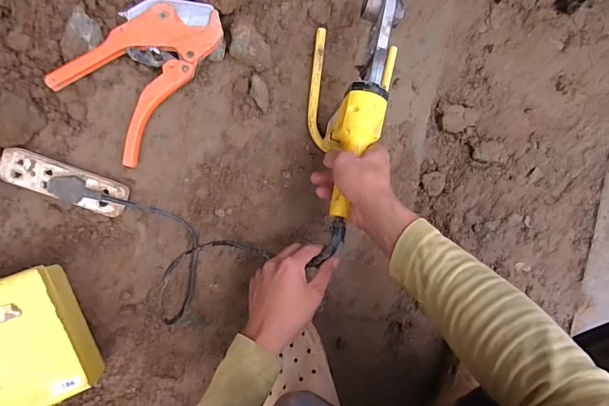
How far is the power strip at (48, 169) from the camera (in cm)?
50.4
